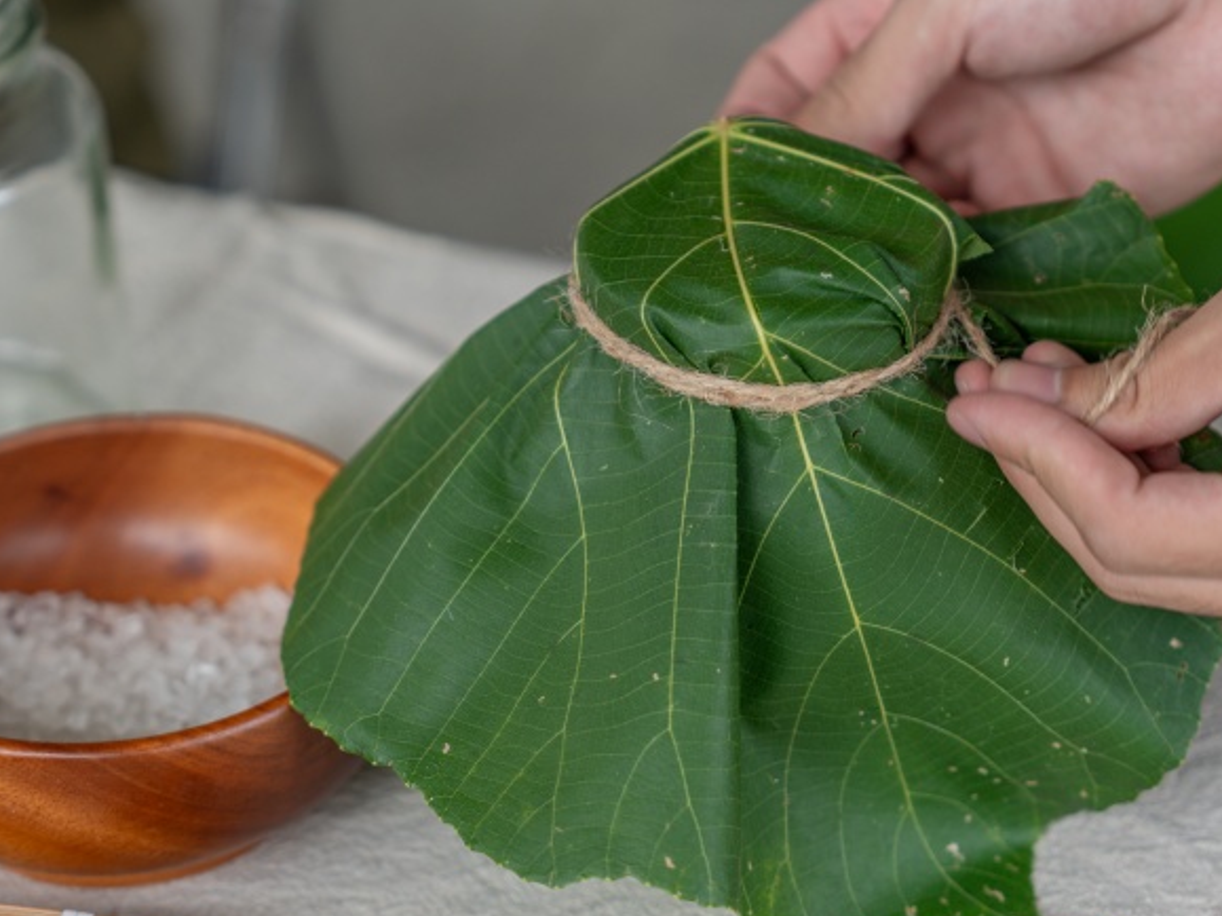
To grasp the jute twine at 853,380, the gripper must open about 5 millimeters.
